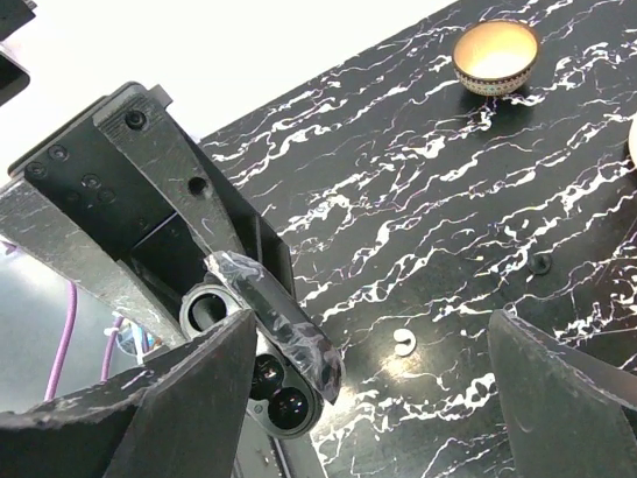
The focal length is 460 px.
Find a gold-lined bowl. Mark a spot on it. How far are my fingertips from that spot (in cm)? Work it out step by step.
Where the fingertips would meet: at (371, 317), depth: about 14.9 cm
Gold-lined bowl: at (495, 54), depth: about 60.3 cm
Forward = object depth - fingertip depth = 60.3 - 14.9 = 45.4 cm
Right of the fingertips: about 15.9 cm
Down from the fingertips: about -29.0 cm
Distance = sqrt(forward^2 + right^2 + down^2) = sqrt(45.4^2 + 15.9^2 + (-29.0)^2) = 56.2 cm
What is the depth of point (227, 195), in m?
0.201
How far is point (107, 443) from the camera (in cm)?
6.5
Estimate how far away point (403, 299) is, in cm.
52.7
